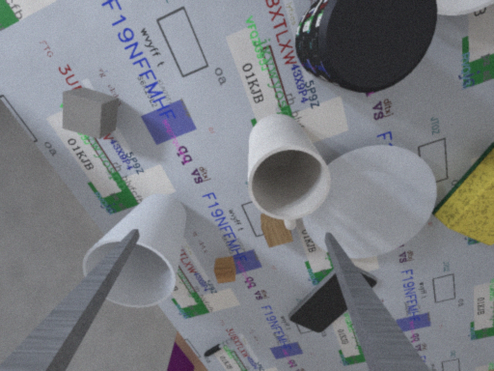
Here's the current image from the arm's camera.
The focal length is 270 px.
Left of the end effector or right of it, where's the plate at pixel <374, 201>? right
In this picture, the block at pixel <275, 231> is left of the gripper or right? right
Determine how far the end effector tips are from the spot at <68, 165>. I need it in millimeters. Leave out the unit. 288
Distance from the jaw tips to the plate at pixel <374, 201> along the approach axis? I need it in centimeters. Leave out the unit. 18.0
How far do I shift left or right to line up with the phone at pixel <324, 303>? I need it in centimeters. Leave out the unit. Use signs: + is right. 12.8
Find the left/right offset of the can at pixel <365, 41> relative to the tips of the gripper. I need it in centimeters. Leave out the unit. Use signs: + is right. 8.2
